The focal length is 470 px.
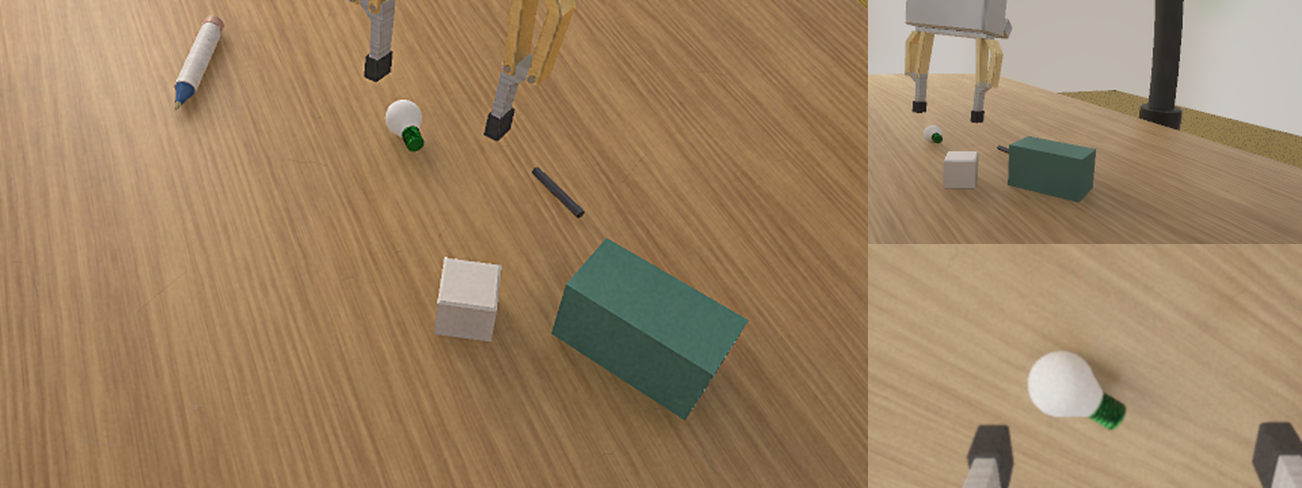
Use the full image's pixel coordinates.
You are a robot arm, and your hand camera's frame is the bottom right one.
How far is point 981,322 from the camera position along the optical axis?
6.80 inches

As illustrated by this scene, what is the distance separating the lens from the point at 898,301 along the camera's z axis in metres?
0.169

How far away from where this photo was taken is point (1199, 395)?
189 mm

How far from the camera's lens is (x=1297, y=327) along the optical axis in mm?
169

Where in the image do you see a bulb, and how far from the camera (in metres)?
(1073, 390), 0.162 metres
